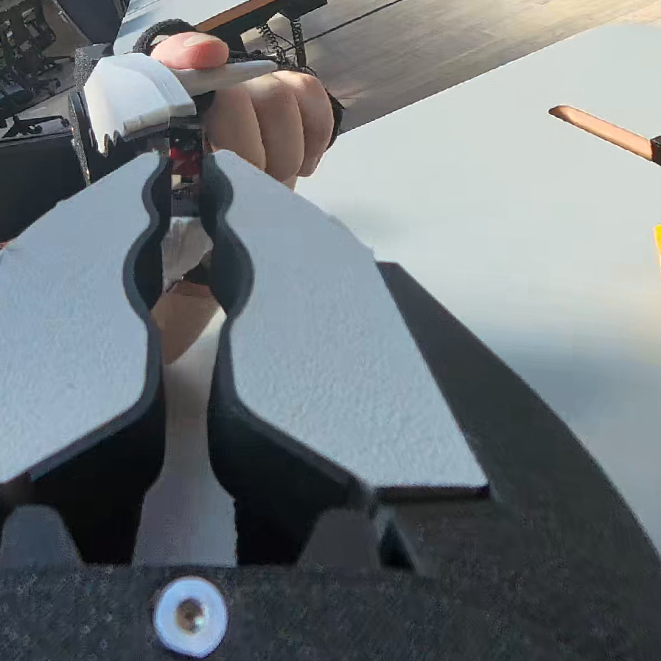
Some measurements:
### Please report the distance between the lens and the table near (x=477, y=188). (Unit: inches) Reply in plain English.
The distance from the camera to the table near (x=477, y=188) is 23.2 in.

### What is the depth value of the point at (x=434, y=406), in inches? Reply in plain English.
In this image, the depth of the point at (x=434, y=406) is roughly 3.2 in.

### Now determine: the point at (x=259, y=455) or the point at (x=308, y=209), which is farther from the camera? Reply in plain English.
Between the point at (x=259, y=455) and the point at (x=308, y=209), the one lying at greater depth is the point at (x=308, y=209).

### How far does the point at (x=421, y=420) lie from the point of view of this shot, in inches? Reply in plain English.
The depth at the point at (x=421, y=420) is 3.1 in.

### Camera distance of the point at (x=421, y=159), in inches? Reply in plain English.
Measured from the camera, the point at (x=421, y=159) is 26.0 in away.

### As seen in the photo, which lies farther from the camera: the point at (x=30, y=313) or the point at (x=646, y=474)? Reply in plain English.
Between the point at (x=30, y=313) and the point at (x=646, y=474), the one lying at greater depth is the point at (x=646, y=474).

